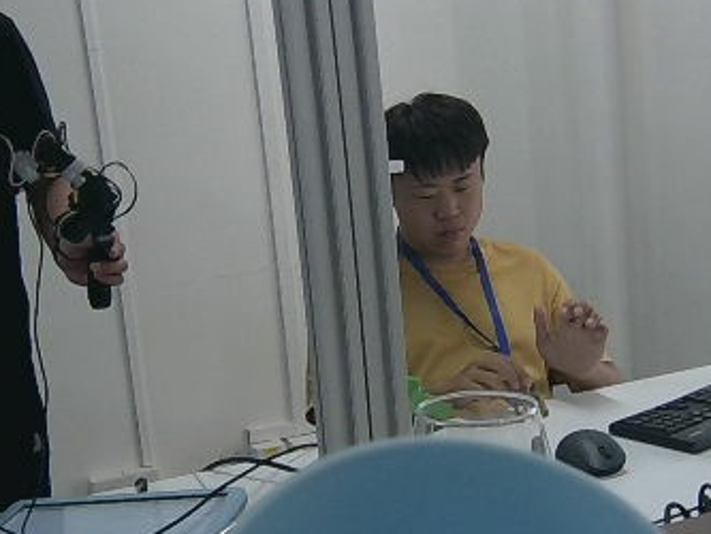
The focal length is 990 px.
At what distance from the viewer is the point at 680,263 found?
2480 millimetres

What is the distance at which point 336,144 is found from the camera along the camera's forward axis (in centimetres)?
64.1

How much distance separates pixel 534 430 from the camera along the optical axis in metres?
0.486

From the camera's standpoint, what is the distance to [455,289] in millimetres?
1763

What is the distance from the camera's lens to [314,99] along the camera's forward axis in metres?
0.633

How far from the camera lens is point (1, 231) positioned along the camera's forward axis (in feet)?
4.959

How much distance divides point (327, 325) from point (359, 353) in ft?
0.098

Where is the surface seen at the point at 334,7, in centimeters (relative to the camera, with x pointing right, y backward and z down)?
(-1.3, -62.2, -16.0)

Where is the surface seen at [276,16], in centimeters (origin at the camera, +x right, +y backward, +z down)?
(-4.9, -62.1, -15.4)

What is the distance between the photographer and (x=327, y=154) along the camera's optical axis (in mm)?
642

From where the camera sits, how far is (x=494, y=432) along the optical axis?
1.565 ft

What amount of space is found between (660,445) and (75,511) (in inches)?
29.18

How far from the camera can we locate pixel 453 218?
1.640 meters

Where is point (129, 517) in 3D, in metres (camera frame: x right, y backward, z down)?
(-0.261, -1.135, 0.290)
